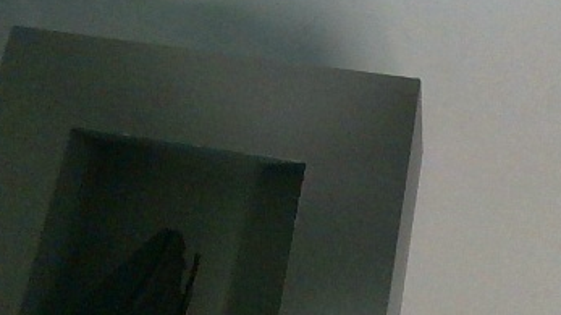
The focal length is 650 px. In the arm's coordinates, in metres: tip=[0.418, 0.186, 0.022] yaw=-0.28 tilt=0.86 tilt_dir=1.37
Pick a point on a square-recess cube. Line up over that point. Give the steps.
Square-recess cube: pixel (333, 163)
Spot straight below the gripper: (418, 249)
Offset right in the picture: about -0.016 m
Offset up in the picture: about 0.014 m
Picture right, in the arm's axes = (cos(yaw), sin(yaw)) = (cos(-0.28), sin(-0.28)) = (0.961, -0.276)
Picture up, in the arm's axes = (-sin(yaw), cos(yaw)) = (0.276, 0.961)
Move = offset right * picture right + offset up * picture up = -0.016 * (0.961, -0.276) + 0.014 * (0.276, 0.961) = (-0.012, 0.018) m
New position = tip + move = (0.418, 0.186) + (-0.012, 0.018) = (0.406, 0.204) m
Distance to move = sqrt((-0.012)^2 + 0.018^2) = 0.022 m
Already lined up (within 0.02 m)? 0.022 >= 0.02, so no
